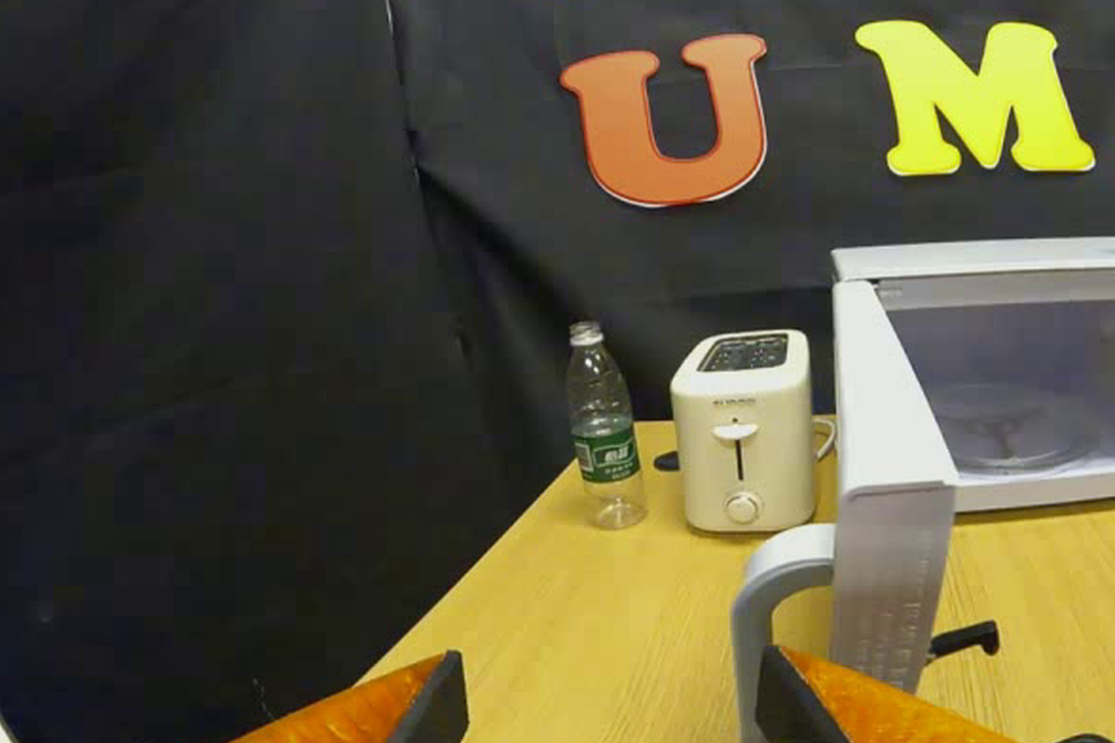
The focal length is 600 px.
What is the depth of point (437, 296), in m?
0.849
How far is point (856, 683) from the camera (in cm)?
11.7
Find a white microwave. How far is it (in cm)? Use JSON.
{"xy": [1047, 362], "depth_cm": 53.5}
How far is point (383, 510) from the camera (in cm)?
81.3
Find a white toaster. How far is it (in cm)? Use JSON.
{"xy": [744, 391], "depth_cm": 48.0}
